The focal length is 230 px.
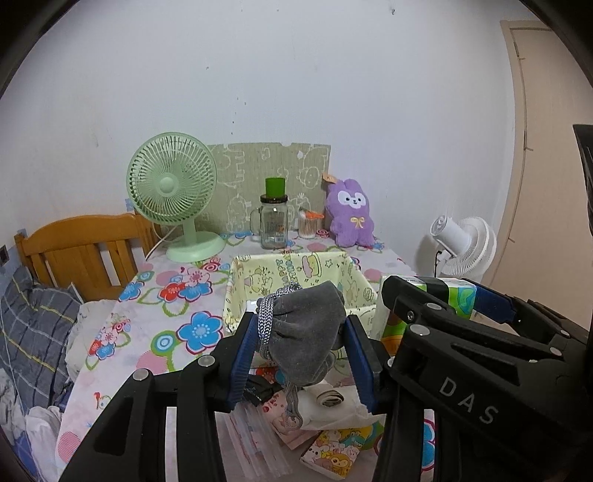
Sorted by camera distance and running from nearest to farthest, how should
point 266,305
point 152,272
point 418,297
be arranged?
point 418,297, point 266,305, point 152,272

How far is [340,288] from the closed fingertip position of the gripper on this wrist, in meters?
0.28

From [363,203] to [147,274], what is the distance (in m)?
0.63

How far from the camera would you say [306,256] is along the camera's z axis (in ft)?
1.26

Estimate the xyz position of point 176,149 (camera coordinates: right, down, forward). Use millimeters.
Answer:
(-252, -225, 379)

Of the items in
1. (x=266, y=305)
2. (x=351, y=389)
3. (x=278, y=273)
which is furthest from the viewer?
(x=278, y=273)

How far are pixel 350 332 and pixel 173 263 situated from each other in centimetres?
55.5

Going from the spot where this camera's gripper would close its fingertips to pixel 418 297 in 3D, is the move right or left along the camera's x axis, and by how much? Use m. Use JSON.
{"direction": "right", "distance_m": 0.059}

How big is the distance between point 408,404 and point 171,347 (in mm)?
356

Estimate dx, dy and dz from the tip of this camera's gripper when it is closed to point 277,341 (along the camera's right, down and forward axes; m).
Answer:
(-0.011, 0.007, -0.020)

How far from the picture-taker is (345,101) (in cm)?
58.2

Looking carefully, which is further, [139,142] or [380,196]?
[380,196]

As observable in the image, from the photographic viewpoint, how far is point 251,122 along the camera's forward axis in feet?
1.88

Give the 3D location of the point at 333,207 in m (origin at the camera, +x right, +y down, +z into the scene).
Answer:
(0.100, -0.152, 0.659)

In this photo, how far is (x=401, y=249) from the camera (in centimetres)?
88.6

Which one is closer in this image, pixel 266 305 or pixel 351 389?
pixel 266 305

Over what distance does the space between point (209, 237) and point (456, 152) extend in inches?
39.69

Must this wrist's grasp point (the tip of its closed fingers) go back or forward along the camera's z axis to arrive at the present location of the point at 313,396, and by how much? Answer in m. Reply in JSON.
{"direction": "forward", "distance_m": 0.074}

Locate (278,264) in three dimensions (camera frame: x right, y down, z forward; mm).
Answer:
(-34, 9, 378)

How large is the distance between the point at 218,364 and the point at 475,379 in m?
0.08

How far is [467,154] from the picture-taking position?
730 millimetres

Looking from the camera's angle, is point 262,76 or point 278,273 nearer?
point 278,273

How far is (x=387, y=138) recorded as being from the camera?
662mm

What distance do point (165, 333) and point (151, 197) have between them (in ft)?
0.94

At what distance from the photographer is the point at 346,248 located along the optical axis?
0.64 m

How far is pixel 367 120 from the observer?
24.50 inches

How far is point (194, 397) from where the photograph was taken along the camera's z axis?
0.176ft
